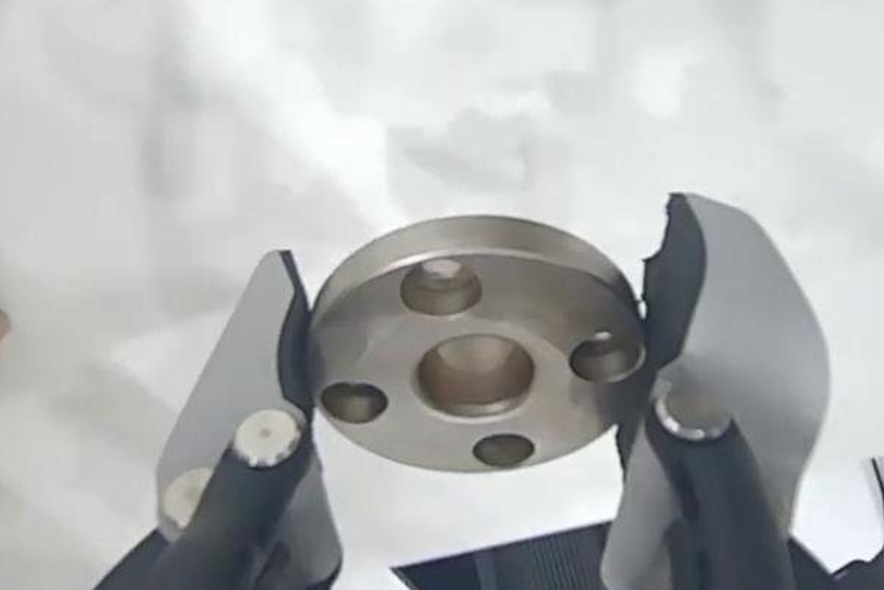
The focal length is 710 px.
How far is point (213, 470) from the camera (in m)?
0.08
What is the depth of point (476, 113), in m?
0.16
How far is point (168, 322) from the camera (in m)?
0.22
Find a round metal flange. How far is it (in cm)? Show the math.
Pixel: (468, 346)
Edges: (314, 356), (642, 331)
Span in the image = √((642 − 314)² + (356 − 331)²) = 329 px
Physical span ≈ 5.1 cm
Depth = focal length × physical span ÷ span in the image = 710 × 5.1 ÷ 329 = 11.0 cm
